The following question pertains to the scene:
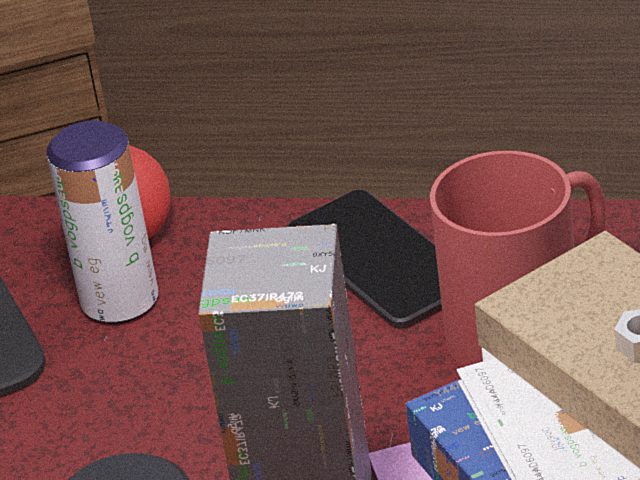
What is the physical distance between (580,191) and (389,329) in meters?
1.302

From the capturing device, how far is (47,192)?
2964 millimetres

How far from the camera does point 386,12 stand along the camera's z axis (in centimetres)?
321.6

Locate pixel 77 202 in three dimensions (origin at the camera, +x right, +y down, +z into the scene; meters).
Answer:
(-0.155, -0.024, 1.563)

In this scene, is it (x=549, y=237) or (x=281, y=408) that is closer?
(x=281, y=408)

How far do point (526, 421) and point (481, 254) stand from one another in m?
0.213

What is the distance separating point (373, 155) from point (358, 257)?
52.38 inches

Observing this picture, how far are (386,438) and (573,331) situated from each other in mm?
246

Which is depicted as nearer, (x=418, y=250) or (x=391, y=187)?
(x=418, y=250)

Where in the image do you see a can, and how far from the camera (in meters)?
[103, 221], 1.571 meters

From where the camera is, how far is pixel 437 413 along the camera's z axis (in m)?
1.314

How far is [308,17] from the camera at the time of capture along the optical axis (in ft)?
10.591

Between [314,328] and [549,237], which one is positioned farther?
[549,237]

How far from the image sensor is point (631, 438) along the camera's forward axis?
1241 millimetres

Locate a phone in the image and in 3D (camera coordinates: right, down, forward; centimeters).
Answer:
[382,257], at (4.2, 1.2, 163.7)

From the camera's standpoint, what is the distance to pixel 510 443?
1.275 m

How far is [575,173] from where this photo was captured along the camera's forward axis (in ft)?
5.036

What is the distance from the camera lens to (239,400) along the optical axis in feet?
4.443

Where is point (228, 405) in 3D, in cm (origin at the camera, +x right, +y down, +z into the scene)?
(-5.1, 9.2, 135.7)
